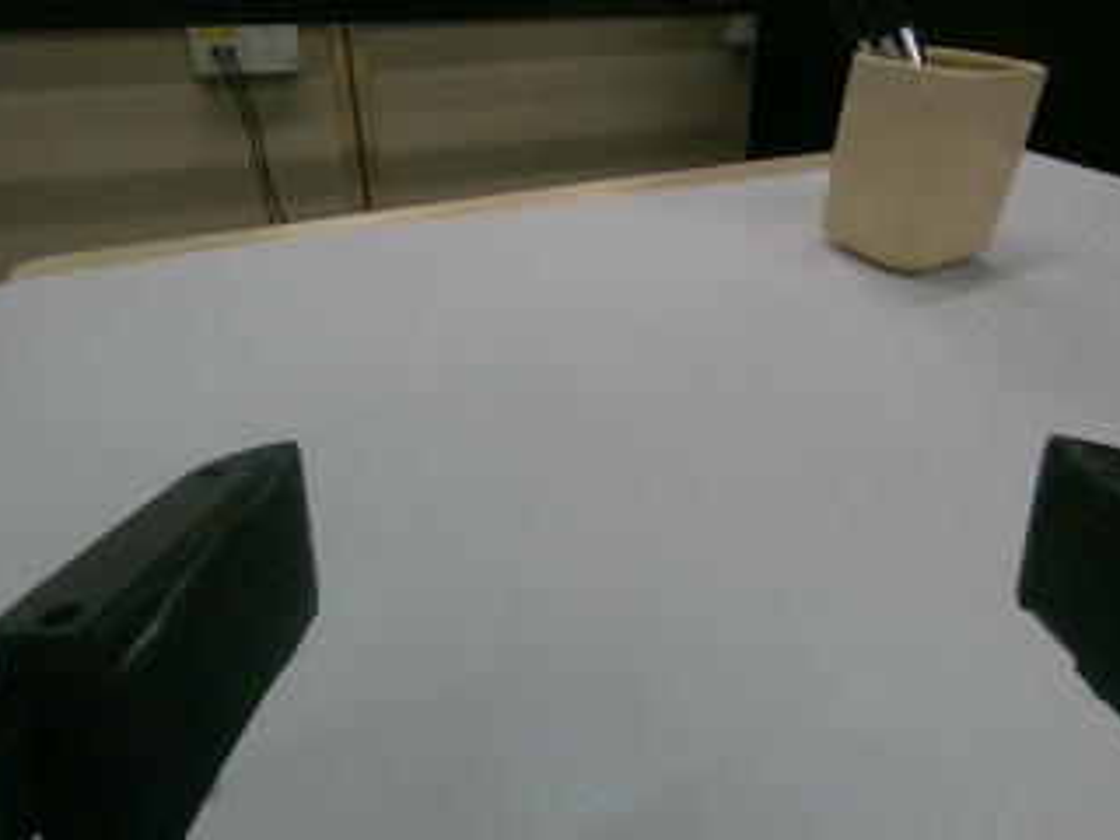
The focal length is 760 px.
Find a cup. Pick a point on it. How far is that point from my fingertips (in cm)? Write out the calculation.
Where the fingertips would meet: at (657, 471), depth ≈ 11.4 cm
Cup: at (932, 120), depth ≈ 38.7 cm
Ahead = object depth − fingertip depth = 38.7 − 11.4 = 27.3 cm
Right of the fingertips ≈ 16.4 cm
Down from the fingertips ≈ -16.1 cm
Total distance = √(ahead² + right² + down²) = √(27.3² + 16.4² + (-16.1)²) = 35.7 cm
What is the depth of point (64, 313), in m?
0.364
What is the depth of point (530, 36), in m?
1.533
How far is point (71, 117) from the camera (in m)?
1.203
